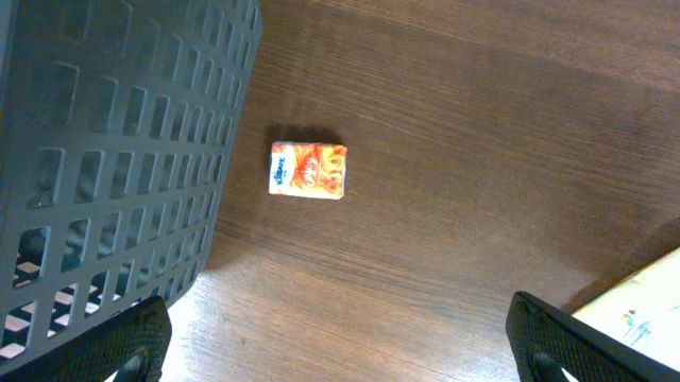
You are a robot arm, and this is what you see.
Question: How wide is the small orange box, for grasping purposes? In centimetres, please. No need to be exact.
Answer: 5 cm.

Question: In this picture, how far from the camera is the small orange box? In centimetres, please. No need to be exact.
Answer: 34 cm.

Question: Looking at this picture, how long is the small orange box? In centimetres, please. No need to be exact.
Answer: 8 cm.

